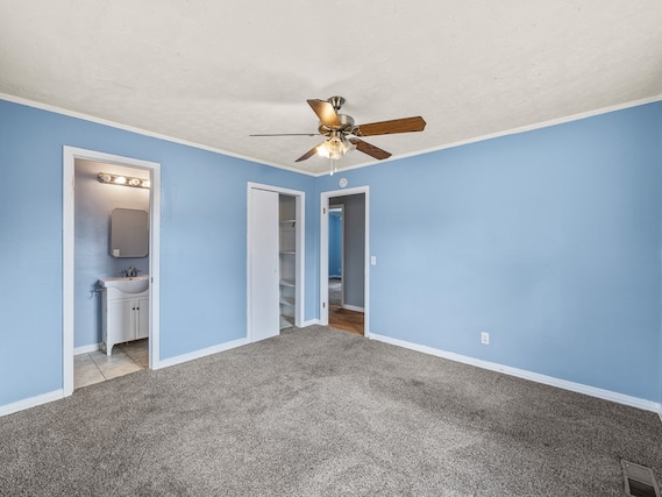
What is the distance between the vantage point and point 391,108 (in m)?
2.57

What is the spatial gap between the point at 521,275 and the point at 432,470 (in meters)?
2.08

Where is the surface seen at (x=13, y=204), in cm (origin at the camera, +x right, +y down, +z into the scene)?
(-248, -34, 226)

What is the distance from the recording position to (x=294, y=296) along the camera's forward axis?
4.96m

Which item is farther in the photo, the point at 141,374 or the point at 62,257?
the point at 141,374

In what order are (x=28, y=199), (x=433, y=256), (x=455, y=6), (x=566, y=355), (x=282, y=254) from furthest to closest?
(x=282, y=254) → (x=433, y=256) → (x=566, y=355) → (x=28, y=199) → (x=455, y=6)

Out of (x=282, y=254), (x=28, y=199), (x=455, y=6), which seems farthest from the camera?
(x=282, y=254)

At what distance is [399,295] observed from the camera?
3994 mm

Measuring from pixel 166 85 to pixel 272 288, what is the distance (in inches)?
111

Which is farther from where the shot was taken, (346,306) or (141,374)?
(346,306)

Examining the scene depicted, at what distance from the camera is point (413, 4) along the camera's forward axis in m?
1.47

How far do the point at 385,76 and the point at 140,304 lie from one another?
3680mm

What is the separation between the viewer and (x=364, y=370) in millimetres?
3209

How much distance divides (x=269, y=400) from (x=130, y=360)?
1.92 metres

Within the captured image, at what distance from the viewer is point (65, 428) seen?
2.08m

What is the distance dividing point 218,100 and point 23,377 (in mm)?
2697

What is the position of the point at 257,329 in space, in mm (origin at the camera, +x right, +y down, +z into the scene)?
(-1007, 1108, 4110)

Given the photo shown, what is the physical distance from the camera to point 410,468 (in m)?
1.82

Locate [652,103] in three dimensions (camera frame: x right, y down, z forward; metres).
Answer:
(2.50, -1.14, 2.51)

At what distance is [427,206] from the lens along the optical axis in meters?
3.75

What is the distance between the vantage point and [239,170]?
151 inches

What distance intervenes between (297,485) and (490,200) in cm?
306

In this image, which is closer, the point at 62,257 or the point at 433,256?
the point at 62,257
